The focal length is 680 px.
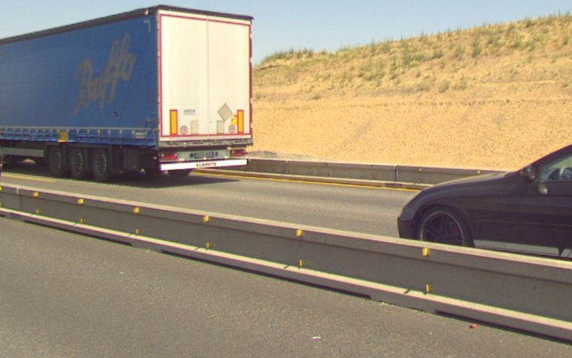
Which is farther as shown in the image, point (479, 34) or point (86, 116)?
point (479, 34)

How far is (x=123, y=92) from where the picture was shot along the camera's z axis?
1692 cm

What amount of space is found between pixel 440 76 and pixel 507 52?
615 centimetres

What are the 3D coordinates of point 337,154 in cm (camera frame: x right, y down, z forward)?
(367, -172, 4864)

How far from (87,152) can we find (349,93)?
41.9m

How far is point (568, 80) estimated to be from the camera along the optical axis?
46.8 meters

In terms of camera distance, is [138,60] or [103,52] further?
[103,52]

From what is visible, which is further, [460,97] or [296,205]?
[460,97]

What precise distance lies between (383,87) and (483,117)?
19244mm

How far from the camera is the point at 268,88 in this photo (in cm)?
1672

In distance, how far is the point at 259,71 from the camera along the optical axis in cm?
1659

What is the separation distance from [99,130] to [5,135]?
5.94 metres

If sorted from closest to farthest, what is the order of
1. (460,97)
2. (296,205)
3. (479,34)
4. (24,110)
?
(296,205) → (24,110) → (460,97) → (479,34)

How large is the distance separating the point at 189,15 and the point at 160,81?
155 centimetres

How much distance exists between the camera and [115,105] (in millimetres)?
17185

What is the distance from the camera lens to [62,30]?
19230mm

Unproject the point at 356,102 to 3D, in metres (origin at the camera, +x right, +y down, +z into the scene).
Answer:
(5.80, -6.11, 55.84)

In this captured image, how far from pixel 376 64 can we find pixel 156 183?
5226 centimetres

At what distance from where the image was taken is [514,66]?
52590mm

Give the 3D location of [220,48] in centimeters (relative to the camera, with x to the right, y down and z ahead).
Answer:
(-146, -289, 1581)

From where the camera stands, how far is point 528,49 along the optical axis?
177 ft

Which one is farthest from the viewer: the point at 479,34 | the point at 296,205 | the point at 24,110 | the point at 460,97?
the point at 479,34

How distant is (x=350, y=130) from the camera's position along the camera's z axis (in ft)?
168
